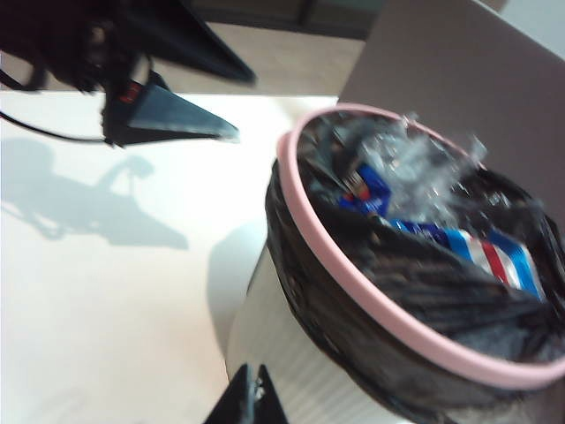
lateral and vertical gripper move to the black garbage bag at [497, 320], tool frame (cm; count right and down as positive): 13, 9
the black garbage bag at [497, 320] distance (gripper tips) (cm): 19
